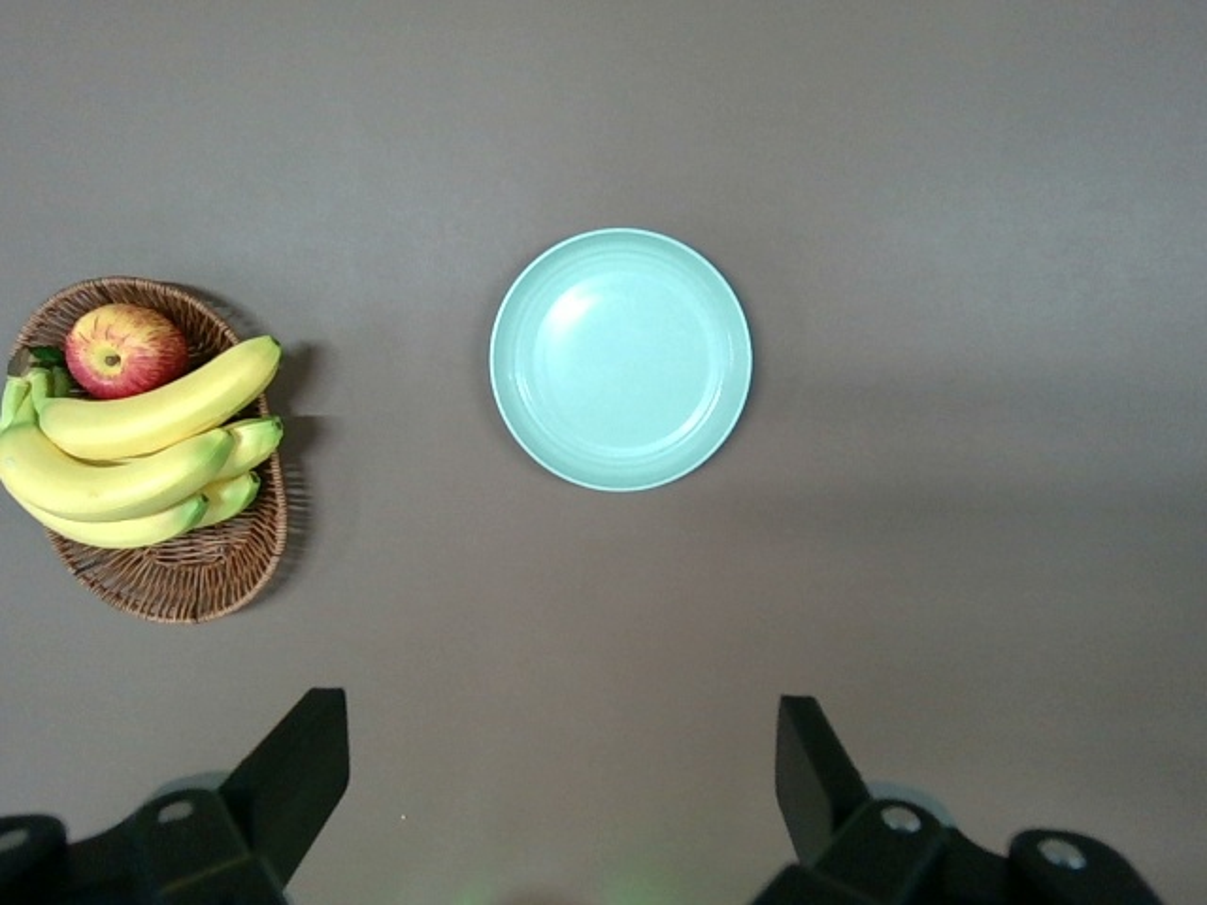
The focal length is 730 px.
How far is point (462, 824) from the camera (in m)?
0.68
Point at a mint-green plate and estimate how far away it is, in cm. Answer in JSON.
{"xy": [621, 361], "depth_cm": 57.6}
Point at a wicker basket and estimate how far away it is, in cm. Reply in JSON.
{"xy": [180, 568], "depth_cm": 62.2}
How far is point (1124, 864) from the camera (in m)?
0.09
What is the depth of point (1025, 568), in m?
0.61
